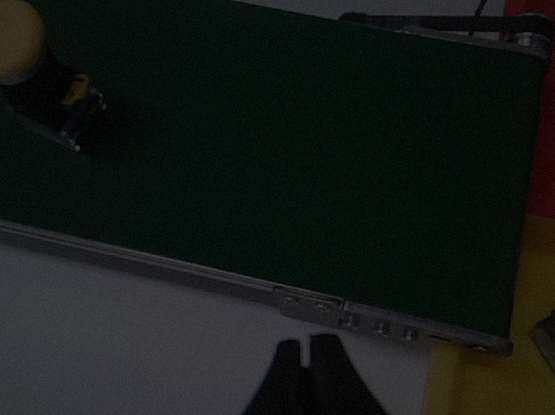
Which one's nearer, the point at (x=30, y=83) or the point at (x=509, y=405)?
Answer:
The point at (x=30, y=83)
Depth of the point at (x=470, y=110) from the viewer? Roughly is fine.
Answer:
31cm
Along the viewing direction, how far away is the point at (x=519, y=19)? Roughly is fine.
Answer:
32cm
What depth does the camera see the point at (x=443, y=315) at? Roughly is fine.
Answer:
28cm
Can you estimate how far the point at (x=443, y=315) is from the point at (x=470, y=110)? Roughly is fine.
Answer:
11cm
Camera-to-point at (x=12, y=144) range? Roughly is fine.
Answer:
32cm
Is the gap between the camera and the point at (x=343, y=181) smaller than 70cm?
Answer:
Yep
